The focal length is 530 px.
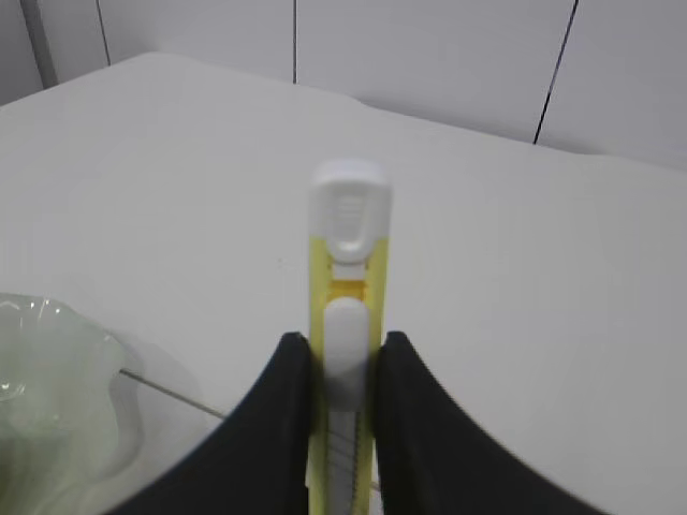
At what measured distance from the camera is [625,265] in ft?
1.762

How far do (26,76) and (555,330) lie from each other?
113.6 cm

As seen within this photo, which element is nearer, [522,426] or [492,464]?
[492,464]

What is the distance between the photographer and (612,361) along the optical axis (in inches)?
16.79

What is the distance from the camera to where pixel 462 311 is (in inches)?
18.39

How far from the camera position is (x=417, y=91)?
84.1 centimetres

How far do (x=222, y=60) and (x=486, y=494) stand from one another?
988 millimetres

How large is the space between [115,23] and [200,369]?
0.858 m

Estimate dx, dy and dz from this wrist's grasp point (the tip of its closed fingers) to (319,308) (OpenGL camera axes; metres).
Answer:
(-0.004, 0.012, 0.022)

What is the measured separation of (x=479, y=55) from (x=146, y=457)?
0.679m

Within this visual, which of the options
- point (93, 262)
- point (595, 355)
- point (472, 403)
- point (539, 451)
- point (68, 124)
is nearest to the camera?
point (539, 451)

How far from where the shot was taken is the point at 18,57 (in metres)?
1.071

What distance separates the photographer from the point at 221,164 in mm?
662

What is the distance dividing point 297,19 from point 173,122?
0.273m

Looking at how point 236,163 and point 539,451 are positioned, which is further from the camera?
point 236,163

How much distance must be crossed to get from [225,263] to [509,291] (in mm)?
269

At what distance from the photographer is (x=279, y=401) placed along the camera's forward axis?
0.285ft

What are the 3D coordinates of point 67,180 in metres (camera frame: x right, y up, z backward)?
(-0.320, 0.065, -0.610)

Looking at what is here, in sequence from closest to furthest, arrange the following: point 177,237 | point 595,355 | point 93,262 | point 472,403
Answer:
point 472,403, point 595,355, point 93,262, point 177,237

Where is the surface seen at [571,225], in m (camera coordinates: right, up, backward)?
(0.253, 0.013, -0.592)

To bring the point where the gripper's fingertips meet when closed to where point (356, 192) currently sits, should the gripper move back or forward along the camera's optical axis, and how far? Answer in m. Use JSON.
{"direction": "back", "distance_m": 0.032}

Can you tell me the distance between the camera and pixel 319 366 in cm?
10.4

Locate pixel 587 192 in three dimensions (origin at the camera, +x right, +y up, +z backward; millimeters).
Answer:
(299, 56, -656)

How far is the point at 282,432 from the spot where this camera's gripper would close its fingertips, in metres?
0.044

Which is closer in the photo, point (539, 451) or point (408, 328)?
point (539, 451)

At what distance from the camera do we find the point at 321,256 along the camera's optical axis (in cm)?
9.4

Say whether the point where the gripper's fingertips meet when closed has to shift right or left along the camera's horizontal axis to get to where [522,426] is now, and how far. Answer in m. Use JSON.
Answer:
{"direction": "right", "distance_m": 0.124}
